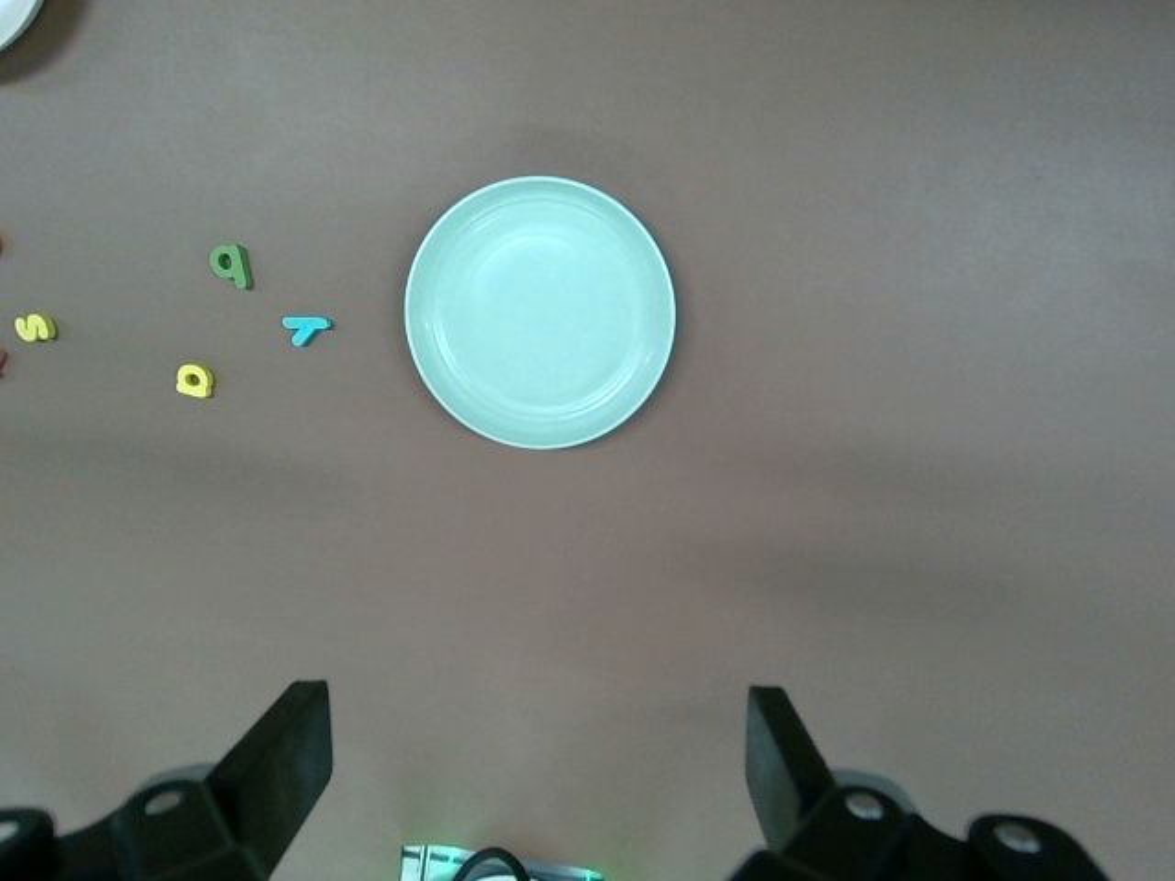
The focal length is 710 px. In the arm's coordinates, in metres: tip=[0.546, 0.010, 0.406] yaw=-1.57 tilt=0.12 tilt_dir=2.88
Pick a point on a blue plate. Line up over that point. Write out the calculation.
Blue plate: pixel (540, 316)
Spot straight below the gripper: (589, 399)
Gap right in the image ≈ -0.036 m
Gap up in the image ≈ 0.065 m
Image right, in the arm's axes = (cos(yaw), sin(yaw)) = (cos(-1.57), sin(-1.57)) = (0.001, -1.000)
Image up, in the arm's axes = (-sin(yaw), cos(yaw)) = (1.000, 0.001)
Move = gap right × image right + gap up × image up = -0.036 × (0.001, -1.000) + 0.065 × (1.000, 0.001) = (0.065, 0.036) m
New position = tip + move = (0.546, 0.010) + (0.065, 0.036) = (0.611, 0.046) m
Length of the move = √(0.065² + 0.036²) = 0.074 m
Lined up before moving (within 0.02 m)? 0.074 ≥ 0.02, so no
